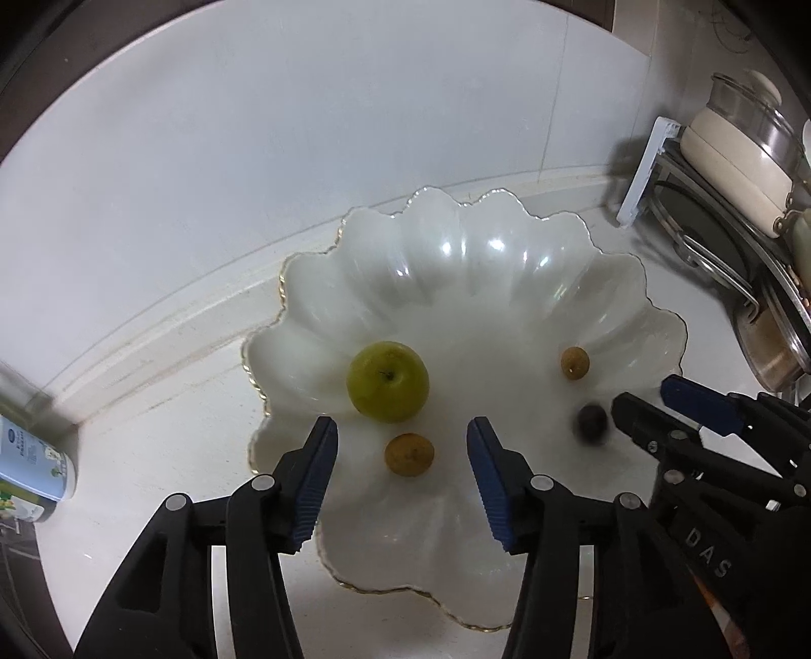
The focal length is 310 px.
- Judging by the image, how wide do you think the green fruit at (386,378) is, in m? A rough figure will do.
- Around 0.05m.
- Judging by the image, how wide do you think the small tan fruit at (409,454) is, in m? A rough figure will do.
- Around 0.03m.
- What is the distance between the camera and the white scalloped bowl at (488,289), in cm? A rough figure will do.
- Around 25cm.
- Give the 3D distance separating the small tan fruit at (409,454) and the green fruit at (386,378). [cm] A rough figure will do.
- Around 5cm.
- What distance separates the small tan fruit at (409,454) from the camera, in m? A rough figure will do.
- Around 0.17m.
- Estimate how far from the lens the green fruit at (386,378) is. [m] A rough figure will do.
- Around 0.17m.
